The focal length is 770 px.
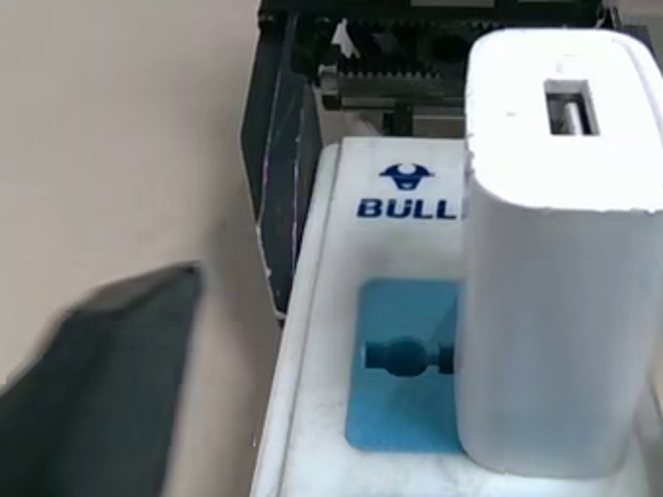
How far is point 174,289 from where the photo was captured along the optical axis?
0.098 metres

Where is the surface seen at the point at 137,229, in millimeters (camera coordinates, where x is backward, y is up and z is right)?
(-201, 5, -49)

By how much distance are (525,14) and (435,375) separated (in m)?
0.098

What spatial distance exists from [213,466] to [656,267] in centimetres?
9.5

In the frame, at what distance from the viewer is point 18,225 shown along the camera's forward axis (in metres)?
0.204

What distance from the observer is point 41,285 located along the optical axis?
18.7 cm

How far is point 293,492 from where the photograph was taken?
0.113 meters

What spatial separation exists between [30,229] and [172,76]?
0.079 m

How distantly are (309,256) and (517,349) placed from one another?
0.059m

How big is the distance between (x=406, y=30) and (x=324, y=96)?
0.028 m

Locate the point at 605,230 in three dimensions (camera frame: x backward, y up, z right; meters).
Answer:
(-0.083, 0.002, 0.030)

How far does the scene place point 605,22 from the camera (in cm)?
18.3

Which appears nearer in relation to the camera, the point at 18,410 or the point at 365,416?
the point at 18,410

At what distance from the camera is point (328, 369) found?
12.8cm

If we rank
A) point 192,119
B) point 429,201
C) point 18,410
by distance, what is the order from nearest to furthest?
point 18,410
point 429,201
point 192,119

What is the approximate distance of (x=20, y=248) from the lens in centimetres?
19.8

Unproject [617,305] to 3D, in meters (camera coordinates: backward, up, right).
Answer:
(-0.090, -0.007, 0.034)

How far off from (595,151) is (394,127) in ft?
0.383

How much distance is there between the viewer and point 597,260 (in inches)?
3.39

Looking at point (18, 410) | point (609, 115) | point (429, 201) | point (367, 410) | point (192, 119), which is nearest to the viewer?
point (18, 410)

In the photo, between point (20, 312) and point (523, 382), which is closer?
point (523, 382)

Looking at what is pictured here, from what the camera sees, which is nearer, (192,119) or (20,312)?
(20,312)

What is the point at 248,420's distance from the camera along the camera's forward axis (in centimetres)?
15.6
